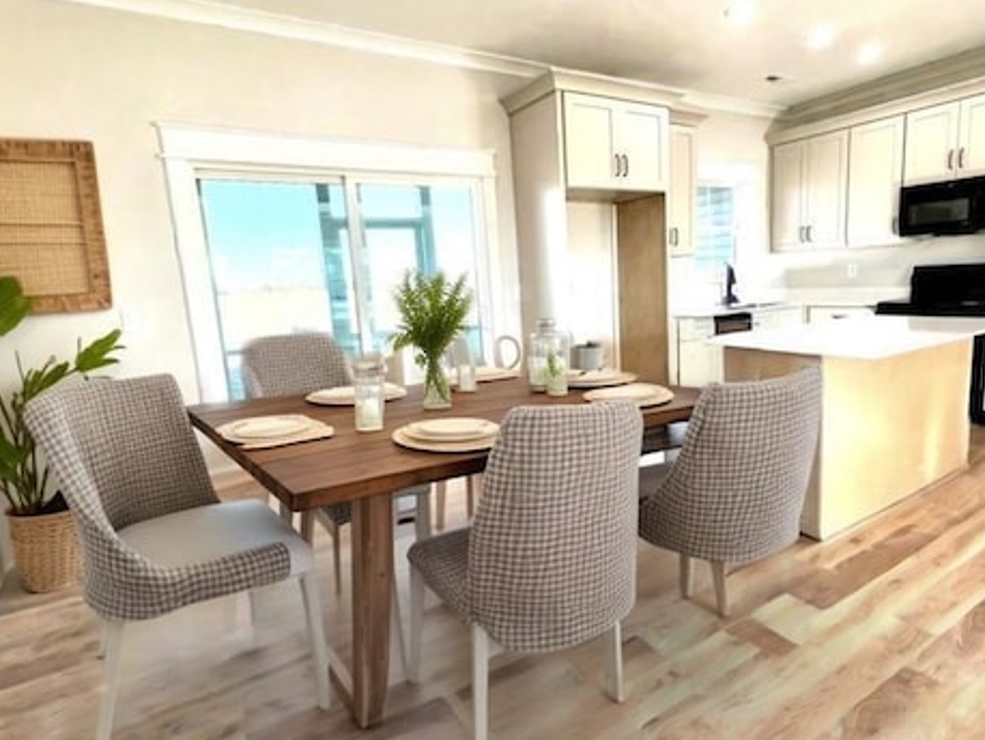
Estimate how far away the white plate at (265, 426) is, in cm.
165.7
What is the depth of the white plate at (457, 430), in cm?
156.2
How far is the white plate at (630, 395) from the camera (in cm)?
194.9
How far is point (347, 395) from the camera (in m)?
2.141
